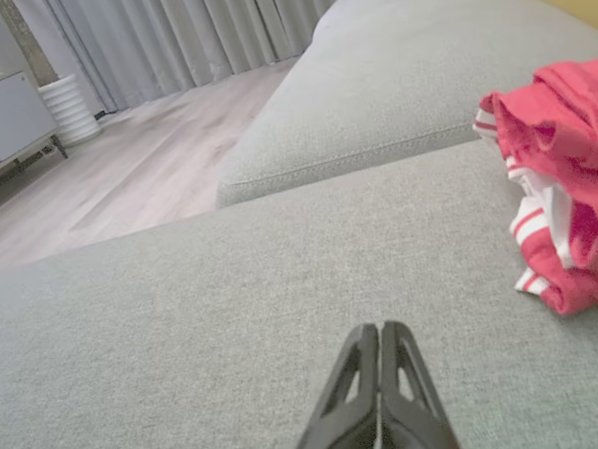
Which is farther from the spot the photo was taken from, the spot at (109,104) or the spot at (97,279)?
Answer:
The spot at (109,104)
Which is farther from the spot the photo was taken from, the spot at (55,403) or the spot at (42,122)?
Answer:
The spot at (42,122)
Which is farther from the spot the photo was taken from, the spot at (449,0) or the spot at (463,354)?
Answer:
The spot at (449,0)
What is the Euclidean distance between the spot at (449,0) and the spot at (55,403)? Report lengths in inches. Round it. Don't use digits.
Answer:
Forty-four inches
